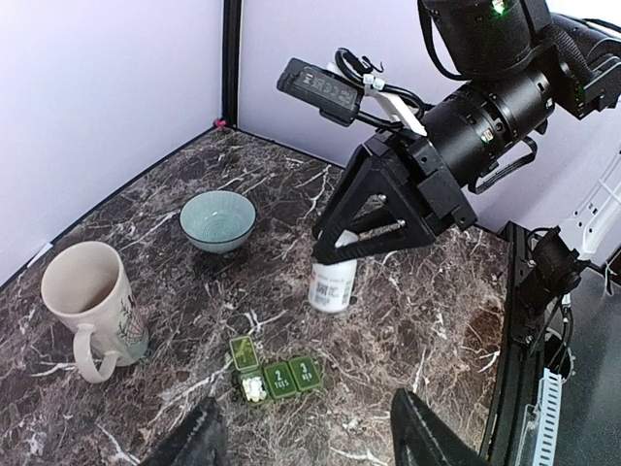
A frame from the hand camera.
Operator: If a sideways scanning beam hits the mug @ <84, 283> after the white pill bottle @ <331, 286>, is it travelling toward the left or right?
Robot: left
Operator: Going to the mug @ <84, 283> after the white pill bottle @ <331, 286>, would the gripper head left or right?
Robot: left
